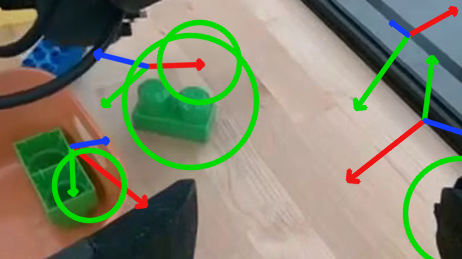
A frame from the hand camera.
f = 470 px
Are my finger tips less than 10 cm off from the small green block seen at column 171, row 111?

Nope

